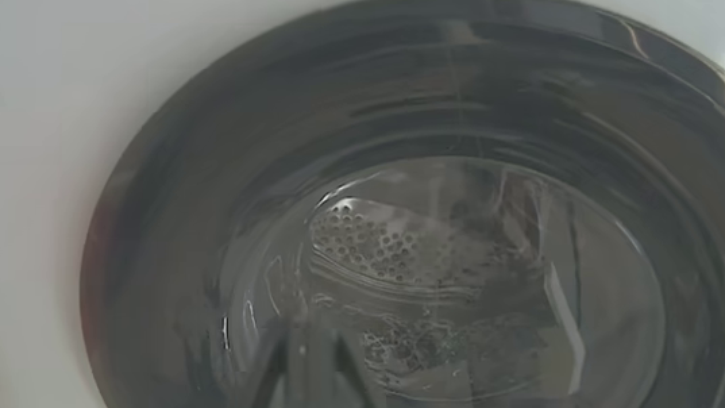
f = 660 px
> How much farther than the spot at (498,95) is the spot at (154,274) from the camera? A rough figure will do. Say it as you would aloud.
Six centimetres.
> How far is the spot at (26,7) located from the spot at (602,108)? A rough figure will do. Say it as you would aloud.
Thirty-two centimetres.
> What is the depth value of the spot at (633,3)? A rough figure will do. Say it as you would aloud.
Thirty-five centimetres.
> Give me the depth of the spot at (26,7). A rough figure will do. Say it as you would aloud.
Thirty-nine centimetres.
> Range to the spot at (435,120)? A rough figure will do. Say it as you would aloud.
Thirty-seven centimetres.
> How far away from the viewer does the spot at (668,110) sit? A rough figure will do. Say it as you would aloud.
Thirty-four centimetres.
